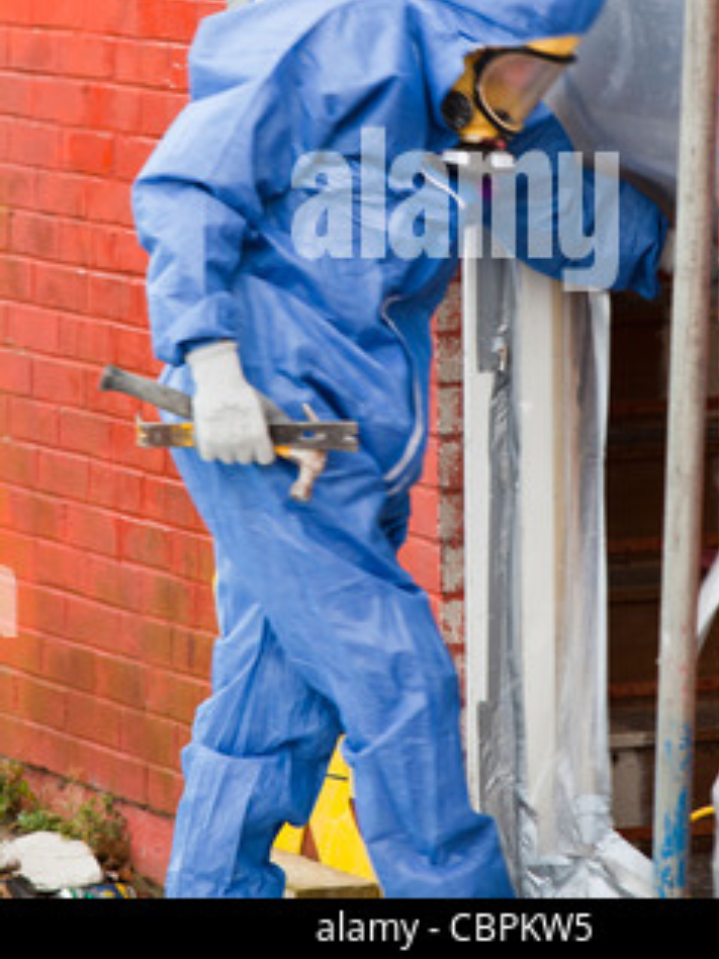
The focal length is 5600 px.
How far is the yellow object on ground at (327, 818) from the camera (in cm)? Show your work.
Edges: (338, 746), (369, 881)
True size: about 30.2 cm
Size in pixels = sqrt((369 - 338)^2 + (881 - 746)^2) = 139 px
Depth = focal length * true size / size in pixels = 5600 * 30.2 / 139 = 1216.7 cm
